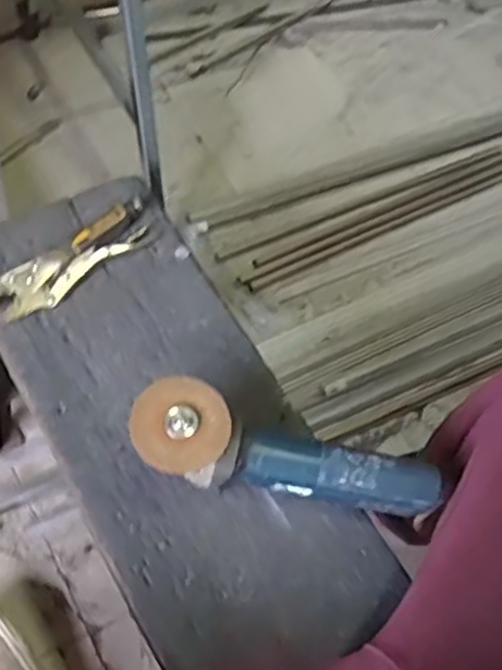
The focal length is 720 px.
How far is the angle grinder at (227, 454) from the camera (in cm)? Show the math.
Endpoints: (136, 399), (437, 510)
Real span ~ 30.9 cm
Apparent span = sqrt((437 - 136)**2 + (510 - 399)**2) = 321 px
Distance from the camera = focal length * real span / apparent span = 720 * 30.9 / 321 = 69.3 cm
